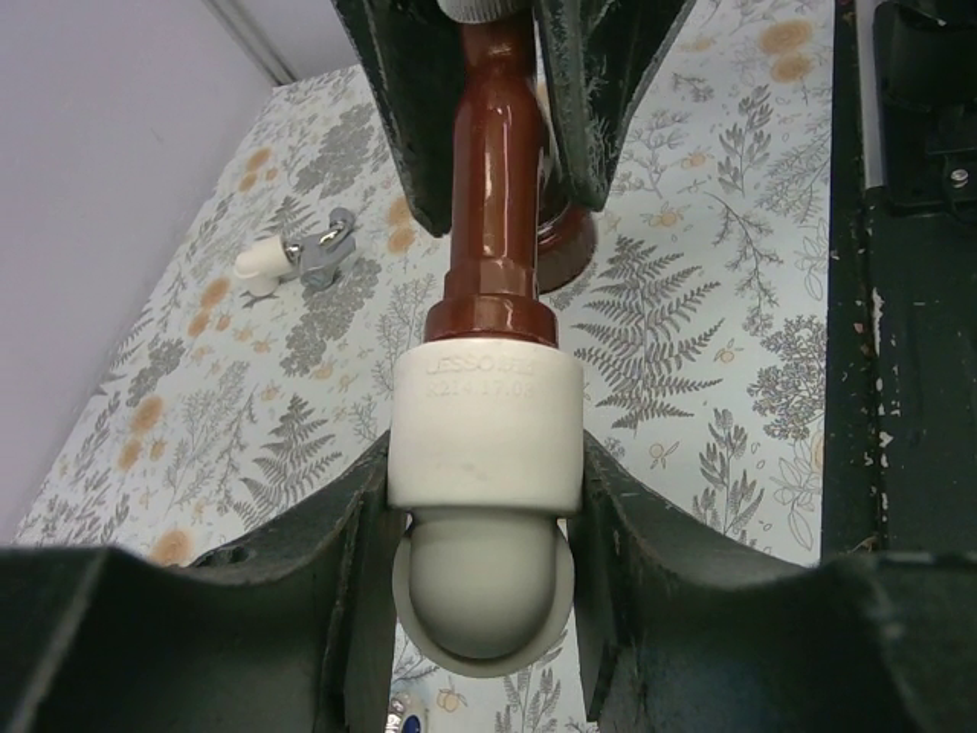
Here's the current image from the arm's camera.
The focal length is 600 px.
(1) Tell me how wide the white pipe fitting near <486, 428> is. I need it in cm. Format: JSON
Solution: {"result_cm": 3.1}
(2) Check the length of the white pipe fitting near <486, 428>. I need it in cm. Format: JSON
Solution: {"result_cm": 6.1}
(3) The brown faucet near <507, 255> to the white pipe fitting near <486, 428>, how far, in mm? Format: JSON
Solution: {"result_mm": 36}
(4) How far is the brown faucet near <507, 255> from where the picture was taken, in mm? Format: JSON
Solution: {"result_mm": 115}
